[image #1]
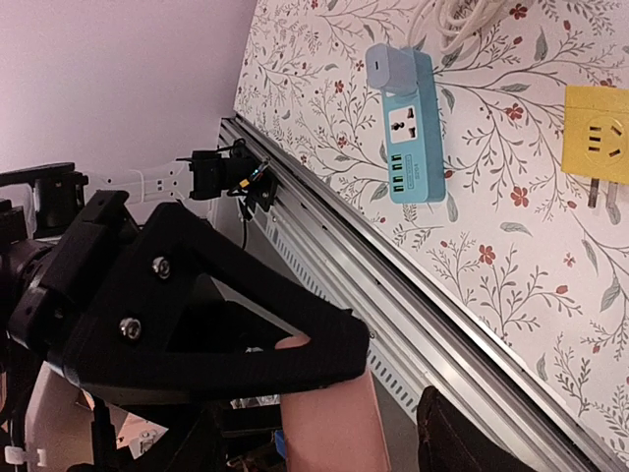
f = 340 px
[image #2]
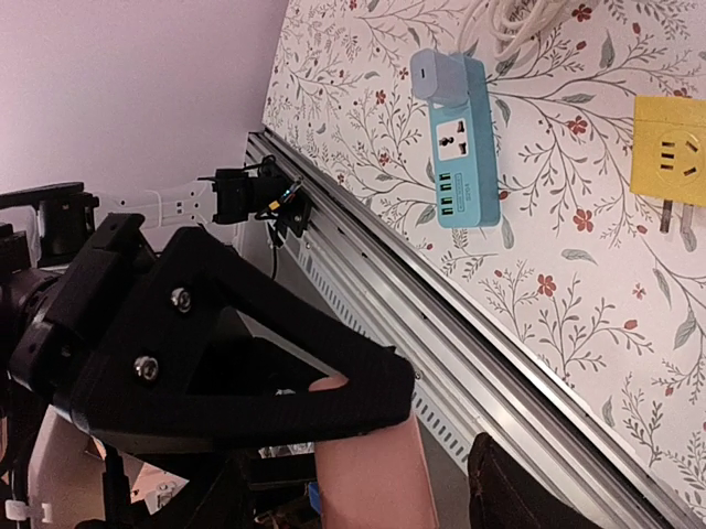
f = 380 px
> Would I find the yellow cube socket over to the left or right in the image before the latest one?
Right
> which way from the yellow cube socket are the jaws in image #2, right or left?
Left
